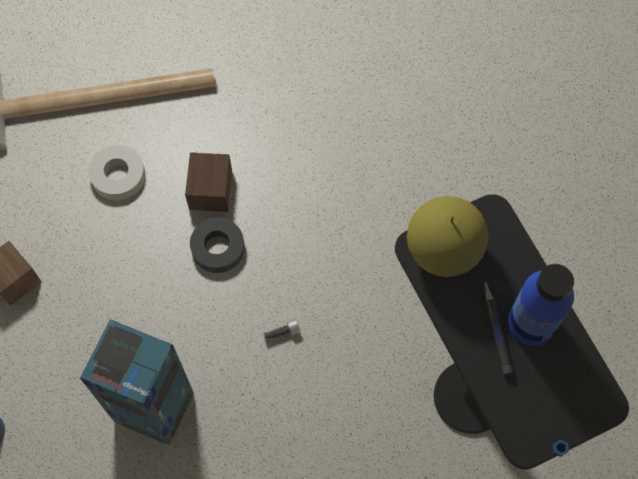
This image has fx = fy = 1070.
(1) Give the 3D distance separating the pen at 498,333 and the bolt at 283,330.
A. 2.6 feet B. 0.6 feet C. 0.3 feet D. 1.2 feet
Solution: D
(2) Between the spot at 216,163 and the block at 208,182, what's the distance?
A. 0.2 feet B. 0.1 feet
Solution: B
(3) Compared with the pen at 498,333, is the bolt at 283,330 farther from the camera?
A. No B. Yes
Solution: B
